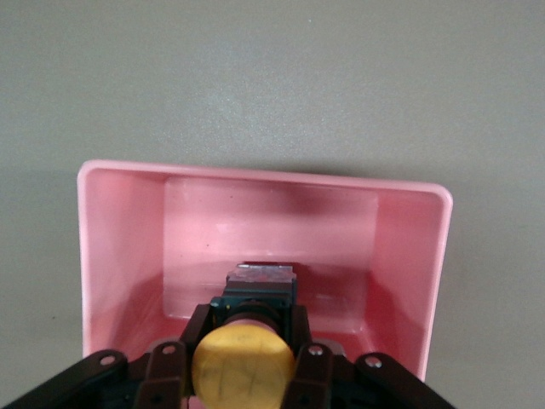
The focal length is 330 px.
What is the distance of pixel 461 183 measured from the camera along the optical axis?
193 millimetres

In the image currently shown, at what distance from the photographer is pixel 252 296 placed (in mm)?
151

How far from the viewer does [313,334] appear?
207 mm

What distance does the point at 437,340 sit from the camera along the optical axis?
209 millimetres

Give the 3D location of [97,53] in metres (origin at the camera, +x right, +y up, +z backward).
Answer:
(-0.103, 0.088, -0.189)

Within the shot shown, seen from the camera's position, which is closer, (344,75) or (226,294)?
(226,294)

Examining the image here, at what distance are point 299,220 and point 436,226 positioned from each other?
0.260 ft

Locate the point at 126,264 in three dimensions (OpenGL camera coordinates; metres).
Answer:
(-0.073, -0.029, -0.161)

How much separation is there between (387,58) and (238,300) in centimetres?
15.3

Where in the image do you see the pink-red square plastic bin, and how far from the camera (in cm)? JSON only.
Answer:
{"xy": [120, 247], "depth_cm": 15.4}

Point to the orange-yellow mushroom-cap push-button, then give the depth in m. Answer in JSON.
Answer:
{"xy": [243, 368], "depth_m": 0.114}

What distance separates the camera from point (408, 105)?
0.187 metres

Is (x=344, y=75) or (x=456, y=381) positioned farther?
(x=456, y=381)

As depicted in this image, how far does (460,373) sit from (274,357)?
164 mm

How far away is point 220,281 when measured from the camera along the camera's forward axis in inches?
8.11

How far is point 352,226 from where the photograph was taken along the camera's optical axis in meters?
0.198

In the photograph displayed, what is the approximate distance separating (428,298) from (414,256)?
0.021 m

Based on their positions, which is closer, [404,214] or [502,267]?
[404,214]

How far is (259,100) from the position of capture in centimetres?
19.0
